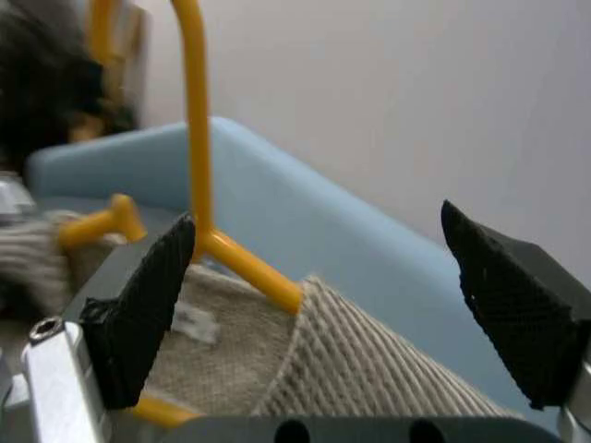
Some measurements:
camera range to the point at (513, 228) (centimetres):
52.7
